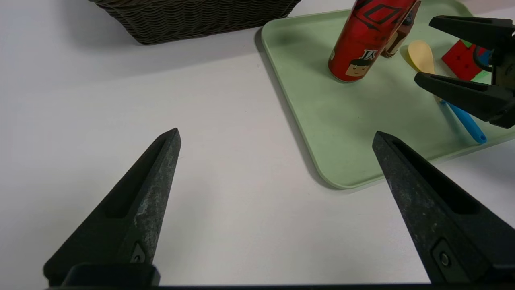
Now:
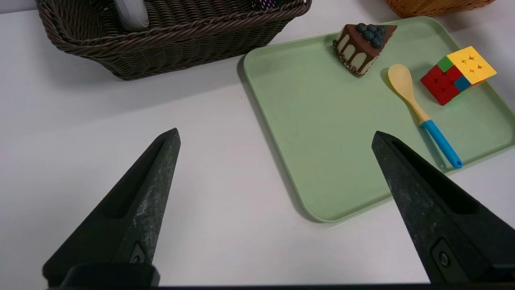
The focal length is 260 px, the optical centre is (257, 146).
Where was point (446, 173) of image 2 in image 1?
[468, 150]
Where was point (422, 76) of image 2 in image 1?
[443, 54]
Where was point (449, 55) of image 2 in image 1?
hidden
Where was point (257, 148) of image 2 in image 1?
[273, 114]
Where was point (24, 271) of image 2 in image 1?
[37, 216]
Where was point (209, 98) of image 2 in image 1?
[226, 64]
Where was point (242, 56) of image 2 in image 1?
[260, 28]
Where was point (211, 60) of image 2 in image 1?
[228, 29]
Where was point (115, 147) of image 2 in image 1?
[131, 105]
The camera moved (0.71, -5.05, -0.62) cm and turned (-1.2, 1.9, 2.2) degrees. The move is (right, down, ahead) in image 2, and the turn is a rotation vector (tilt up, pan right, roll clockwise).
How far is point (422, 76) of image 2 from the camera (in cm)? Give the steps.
Match in image 1: (443, 54)
Lens distortion: small
With the camera's turn undone = (443, 54) rotated by (1.2, -1.9, -2.2) degrees = (428, 43)
Disparity in y = 43 - 76 = -33 px
Pixels from centre = 43 - 146 = -103 px
Depth = (focal length * move down - pixels from centre * move ahead) / disparity = (260 * (-5.05) - (-103) * (-0.62)) / (-33) = (-1313 - 63.86) / (-33) = -1376.86 / (-33) = 41.7 cm
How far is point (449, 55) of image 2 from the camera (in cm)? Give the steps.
Match in image 1: hidden, so can't triangulate
Depth ~ 36.9 cm
